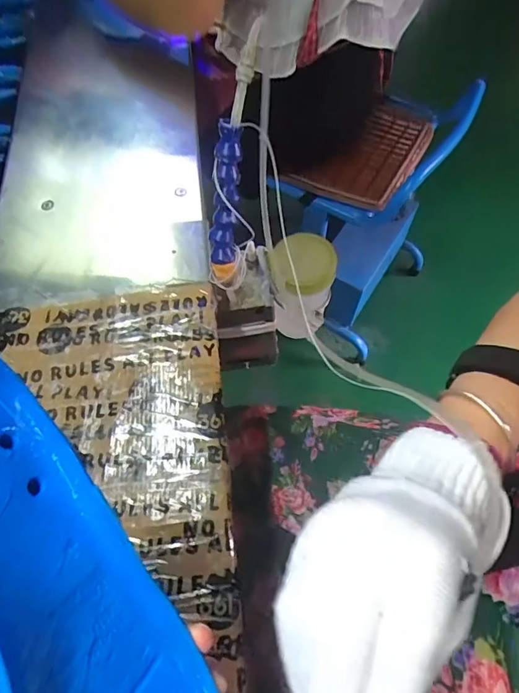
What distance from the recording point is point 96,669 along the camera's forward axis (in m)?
0.20

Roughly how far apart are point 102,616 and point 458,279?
1595 millimetres

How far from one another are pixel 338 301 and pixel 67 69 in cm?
72.3

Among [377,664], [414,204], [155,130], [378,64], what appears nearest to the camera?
[377,664]

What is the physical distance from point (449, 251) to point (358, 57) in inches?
33.01

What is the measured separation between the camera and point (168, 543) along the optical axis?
368 millimetres

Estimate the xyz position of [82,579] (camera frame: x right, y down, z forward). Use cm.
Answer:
(-8.0, 10.5, 21.3)

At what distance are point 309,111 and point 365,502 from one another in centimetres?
80.9

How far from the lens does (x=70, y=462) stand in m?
0.22

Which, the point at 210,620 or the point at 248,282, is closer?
the point at 210,620

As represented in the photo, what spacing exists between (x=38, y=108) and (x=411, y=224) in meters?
0.95

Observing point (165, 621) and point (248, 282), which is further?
point (248, 282)

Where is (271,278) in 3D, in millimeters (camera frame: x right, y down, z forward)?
(14, -80, 556)

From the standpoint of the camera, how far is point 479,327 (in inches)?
69.07

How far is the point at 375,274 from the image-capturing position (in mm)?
1068

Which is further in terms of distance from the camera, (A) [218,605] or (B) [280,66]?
(B) [280,66]

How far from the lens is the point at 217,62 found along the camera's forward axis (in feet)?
2.64

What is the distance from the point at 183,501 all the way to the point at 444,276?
1361 millimetres

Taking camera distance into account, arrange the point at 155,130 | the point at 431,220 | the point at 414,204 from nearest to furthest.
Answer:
the point at 155,130 < the point at 414,204 < the point at 431,220

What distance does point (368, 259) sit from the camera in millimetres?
1021

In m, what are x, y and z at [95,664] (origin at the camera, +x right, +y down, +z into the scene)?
(-0.071, 0.138, 0.205)

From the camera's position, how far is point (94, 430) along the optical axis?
16.42 inches

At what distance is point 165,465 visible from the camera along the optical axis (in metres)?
0.40
